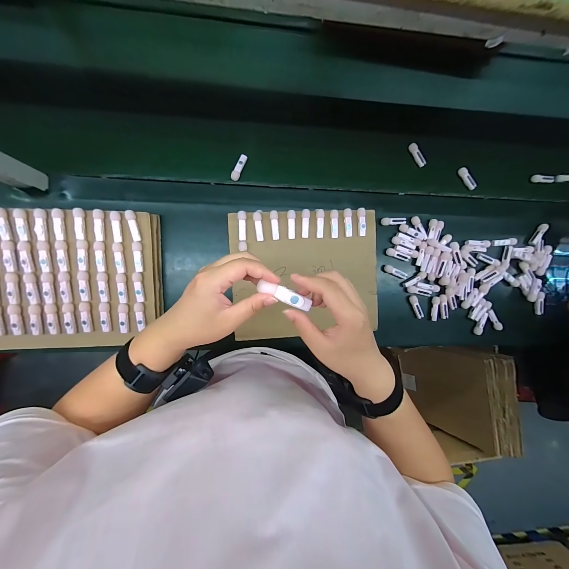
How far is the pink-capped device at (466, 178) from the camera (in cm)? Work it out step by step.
Opposite edges: (460, 167), (474, 190)
True span ≈ 7.2 cm
Apparent span = √((474 - 460)² + (190 - 167)²) = 27 px
Focal length ≈ 250 px
Depth = focal length × true span / apparent span = 250 × 7.2 / 27 = 66.7 cm
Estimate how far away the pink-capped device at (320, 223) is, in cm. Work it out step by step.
Opposite edges: (320, 209), (320, 238)
True span ≈ 6.8 cm
Apparent span = 238 - 209 = 29 px
Depth = focal length × true span / apparent span = 250 × 6.8 / 29 = 58.6 cm
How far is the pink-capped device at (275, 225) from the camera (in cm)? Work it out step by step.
Opposite edges: (273, 210), (275, 240)
True span ≈ 6.9 cm
Apparent span = √((275 - 273)² + (240 - 210)²) = 30 px
Depth = focal length × true span / apparent span = 250 × 6.9 / 30 = 57.5 cm
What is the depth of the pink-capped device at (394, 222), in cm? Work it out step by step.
Opposite edges: (379, 221), (406, 221)
True span ≈ 7.0 cm
Apparent span = 406 - 379 = 27 px
Depth = focal length × true span / apparent span = 250 × 7.0 / 27 = 64.8 cm
